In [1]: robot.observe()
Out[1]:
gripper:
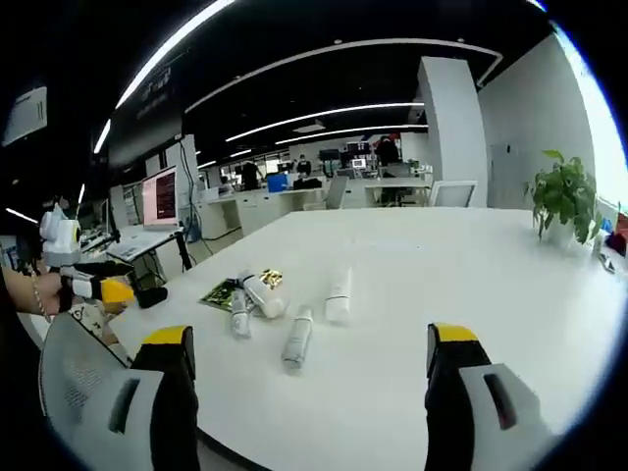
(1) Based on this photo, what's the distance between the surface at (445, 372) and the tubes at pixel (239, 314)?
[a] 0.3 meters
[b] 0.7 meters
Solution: [a] 0.3 meters
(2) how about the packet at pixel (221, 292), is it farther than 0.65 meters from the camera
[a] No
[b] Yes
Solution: [a] No
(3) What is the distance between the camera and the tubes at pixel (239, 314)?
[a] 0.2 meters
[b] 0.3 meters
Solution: [b] 0.3 meters
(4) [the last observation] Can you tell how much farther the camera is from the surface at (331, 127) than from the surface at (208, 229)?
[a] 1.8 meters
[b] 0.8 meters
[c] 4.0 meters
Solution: [a] 1.8 meters
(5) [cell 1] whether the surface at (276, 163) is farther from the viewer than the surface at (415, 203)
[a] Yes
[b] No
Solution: [a] Yes
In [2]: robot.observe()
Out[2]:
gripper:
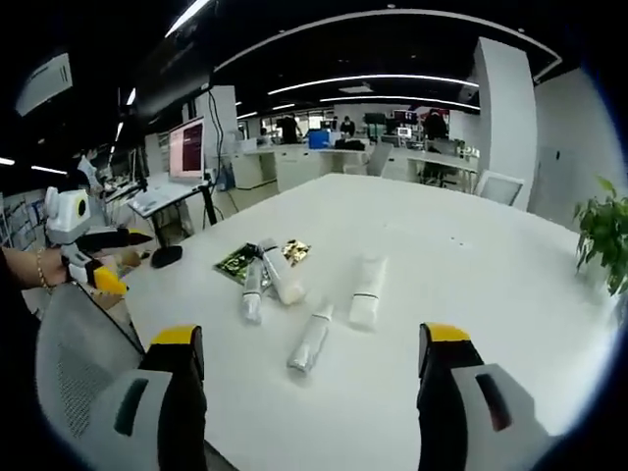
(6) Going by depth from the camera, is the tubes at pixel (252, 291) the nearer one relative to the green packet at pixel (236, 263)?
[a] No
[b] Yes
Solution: [b] Yes
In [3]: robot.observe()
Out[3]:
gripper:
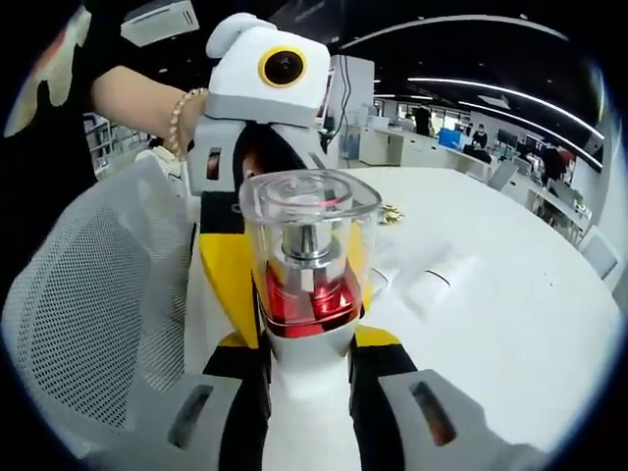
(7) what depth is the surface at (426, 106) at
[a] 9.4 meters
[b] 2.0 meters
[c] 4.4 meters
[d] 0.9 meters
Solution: [c] 4.4 meters
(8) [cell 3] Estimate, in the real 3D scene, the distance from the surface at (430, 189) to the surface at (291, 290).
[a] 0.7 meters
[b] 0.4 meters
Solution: [a] 0.7 meters
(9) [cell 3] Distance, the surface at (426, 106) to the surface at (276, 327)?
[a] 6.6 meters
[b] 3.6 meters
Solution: [a] 6.6 meters
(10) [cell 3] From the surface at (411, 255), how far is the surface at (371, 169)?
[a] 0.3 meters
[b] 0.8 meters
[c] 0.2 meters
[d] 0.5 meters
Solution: [d] 0.5 meters
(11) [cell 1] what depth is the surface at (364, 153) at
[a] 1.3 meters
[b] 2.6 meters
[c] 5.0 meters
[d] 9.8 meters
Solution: [c] 5.0 meters
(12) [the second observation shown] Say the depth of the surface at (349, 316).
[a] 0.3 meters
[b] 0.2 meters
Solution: [a] 0.3 meters
